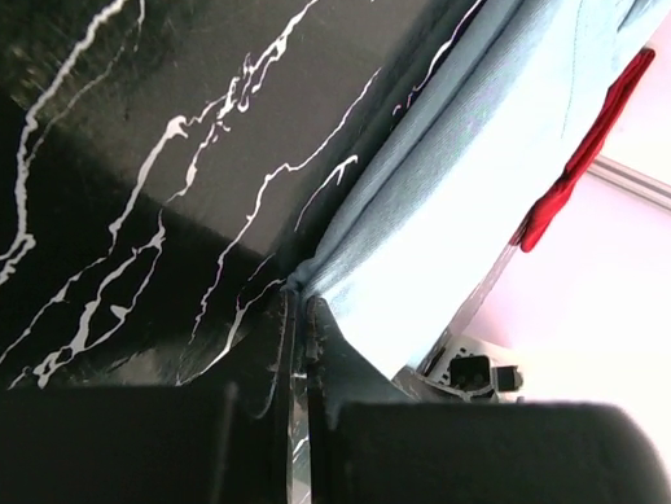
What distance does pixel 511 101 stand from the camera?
0.173 meters

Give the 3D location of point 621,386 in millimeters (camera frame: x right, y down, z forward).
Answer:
(446, 211, 810)

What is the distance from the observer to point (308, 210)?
0.442ft

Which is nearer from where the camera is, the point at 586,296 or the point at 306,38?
the point at 306,38

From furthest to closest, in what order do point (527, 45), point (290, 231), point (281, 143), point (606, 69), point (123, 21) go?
point (606, 69) > point (527, 45) > point (290, 231) > point (281, 143) > point (123, 21)

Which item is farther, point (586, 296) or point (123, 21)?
point (586, 296)

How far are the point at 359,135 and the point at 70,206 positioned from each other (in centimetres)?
8.3

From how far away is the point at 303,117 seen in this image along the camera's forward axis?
10.9cm

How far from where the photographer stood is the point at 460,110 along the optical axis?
154 mm

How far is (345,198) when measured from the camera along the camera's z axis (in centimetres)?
15.0

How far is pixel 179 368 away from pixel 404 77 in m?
0.098

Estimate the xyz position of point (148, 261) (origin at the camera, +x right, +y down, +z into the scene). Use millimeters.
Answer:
(-35, 2, 91)

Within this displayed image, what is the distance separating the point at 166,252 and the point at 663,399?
904 millimetres

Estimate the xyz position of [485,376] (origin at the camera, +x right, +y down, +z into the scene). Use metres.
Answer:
(0.135, 0.112, 0.464)

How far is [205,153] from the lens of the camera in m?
0.089

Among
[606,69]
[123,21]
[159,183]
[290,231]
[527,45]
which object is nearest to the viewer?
[123,21]

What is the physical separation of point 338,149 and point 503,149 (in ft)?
0.334

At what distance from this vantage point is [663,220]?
85.3 cm

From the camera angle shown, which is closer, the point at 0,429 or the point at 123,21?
the point at 0,429

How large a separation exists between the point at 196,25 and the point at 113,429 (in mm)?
61

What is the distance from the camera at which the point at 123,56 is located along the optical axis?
6.6 centimetres

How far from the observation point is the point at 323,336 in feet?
0.370

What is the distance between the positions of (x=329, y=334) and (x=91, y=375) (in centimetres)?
5.0
